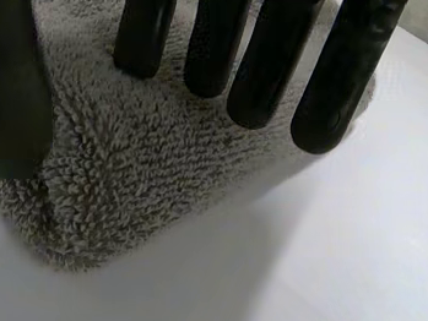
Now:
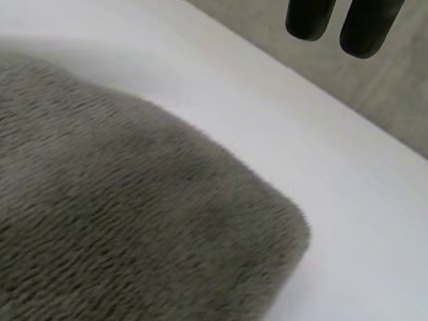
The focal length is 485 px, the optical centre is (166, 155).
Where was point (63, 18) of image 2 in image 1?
out of view
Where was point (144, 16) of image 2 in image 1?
out of view
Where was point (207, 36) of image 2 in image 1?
out of view
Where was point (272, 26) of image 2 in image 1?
out of view
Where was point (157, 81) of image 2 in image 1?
out of view
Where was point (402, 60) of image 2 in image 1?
out of view
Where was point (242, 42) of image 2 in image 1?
out of view
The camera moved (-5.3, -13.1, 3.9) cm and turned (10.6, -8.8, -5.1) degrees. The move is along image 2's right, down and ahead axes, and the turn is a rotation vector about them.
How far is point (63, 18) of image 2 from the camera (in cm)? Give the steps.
In image 1: out of view, so can't triangulate
Depth by eye: about 50.8 cm
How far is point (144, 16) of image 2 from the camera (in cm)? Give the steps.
In image 1: out of view, so can't triangulate
Depth by eye: about 63.2 cm
